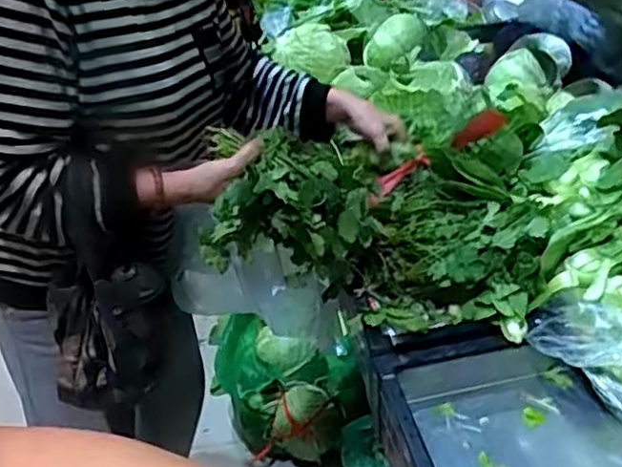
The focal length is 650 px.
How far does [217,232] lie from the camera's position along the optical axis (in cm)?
80.8

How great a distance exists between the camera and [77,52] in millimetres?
739

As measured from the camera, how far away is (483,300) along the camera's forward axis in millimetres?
917

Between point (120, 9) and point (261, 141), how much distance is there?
0.754 ft

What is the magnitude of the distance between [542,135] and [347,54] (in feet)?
2.792

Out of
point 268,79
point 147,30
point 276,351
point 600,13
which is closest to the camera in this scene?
point 147,30

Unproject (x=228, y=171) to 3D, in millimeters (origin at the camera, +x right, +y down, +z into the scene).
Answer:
(-104, -78, 821)

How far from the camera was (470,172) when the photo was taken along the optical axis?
3.263ft

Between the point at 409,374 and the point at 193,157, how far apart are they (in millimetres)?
413

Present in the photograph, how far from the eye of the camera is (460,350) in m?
0.882

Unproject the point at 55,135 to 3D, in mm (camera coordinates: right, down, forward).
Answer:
(-289, -111, 742)

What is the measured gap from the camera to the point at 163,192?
2.702ft

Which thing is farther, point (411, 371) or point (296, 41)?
point (296, 41)

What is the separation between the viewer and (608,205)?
90.3 cm

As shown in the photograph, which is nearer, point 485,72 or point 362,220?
point 362,220

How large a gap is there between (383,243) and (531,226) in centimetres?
23.4

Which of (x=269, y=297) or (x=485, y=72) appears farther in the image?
(x=485, y=72)

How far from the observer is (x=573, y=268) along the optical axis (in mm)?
872

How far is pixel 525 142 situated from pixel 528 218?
0.185 m

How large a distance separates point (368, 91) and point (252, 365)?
78.7 cm

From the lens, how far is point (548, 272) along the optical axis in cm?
88.7

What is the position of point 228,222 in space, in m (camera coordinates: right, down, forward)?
(-0.101, -0.014, 0.801)

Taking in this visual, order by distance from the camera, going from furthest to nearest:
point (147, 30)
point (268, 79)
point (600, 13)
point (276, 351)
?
point (276, 351)
point (600, 13)
point (268, 79)
point (147, 30)
